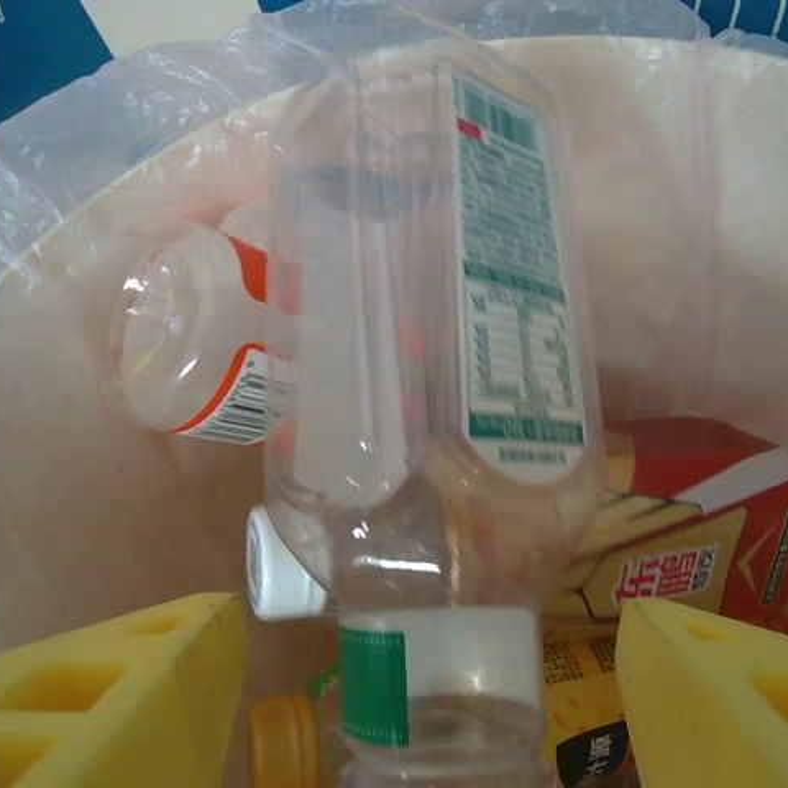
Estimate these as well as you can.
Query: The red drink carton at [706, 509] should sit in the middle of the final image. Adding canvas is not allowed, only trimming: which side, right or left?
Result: Left.
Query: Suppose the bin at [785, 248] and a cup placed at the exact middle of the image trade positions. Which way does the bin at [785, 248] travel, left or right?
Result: Left.
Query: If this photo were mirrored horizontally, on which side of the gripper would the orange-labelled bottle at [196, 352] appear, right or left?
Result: Right.
